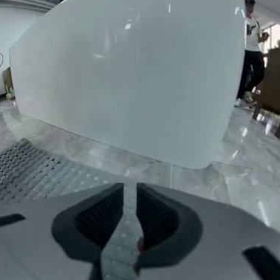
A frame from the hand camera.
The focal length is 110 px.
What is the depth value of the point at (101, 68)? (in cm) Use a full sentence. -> The depth of the point at (101, 68) is 27.8cm.
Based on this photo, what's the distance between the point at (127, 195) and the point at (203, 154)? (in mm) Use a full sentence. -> The actual distance between the point at (127, 195) and the point at (203, 154) is close to 235mm.
